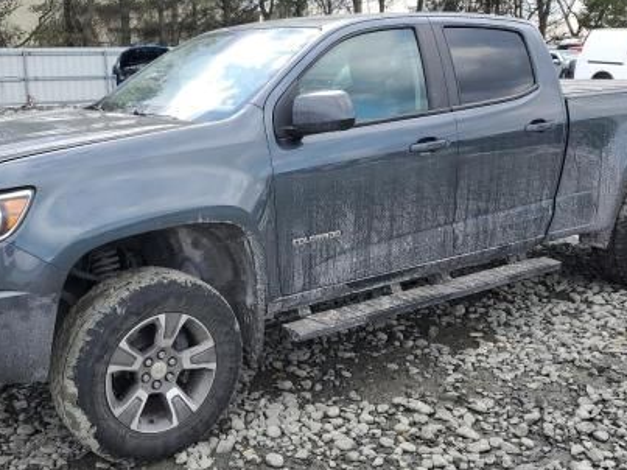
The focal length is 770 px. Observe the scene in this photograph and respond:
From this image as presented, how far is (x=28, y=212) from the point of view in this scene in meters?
2.72

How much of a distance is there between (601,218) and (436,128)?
1.56 m

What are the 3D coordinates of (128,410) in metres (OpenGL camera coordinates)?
(-0.72, -0.68, -3.02)

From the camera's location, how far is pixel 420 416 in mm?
3546

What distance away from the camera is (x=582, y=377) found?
3967mm

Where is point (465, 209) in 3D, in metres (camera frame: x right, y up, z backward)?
(0.80, 0.14, -4.07)

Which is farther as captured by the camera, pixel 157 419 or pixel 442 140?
pixel 442 140

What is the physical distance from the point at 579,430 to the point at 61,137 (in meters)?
2.54

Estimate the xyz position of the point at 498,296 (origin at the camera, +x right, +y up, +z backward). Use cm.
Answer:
(122, -40, -516)

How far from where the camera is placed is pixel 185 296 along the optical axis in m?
3.05

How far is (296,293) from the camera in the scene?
352 cm

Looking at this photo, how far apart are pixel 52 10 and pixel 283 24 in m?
31.2

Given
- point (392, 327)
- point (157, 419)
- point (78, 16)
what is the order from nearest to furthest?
point (157, 419) → point (392, 327) → point (78, 16)

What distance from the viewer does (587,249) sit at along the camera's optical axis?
5.98 meters

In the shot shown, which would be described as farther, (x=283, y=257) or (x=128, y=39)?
(x=128, y=39)

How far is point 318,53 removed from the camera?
357 cm

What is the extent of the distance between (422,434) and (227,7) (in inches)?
1277

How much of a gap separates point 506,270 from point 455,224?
55 cm

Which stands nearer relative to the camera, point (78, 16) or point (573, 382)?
point (573, 382)

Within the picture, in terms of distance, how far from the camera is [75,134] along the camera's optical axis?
3.15 m

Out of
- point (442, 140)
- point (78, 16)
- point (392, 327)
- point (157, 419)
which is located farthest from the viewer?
point (78, 16)

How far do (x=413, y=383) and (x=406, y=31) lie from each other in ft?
5.87

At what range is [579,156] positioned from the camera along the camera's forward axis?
461 cm
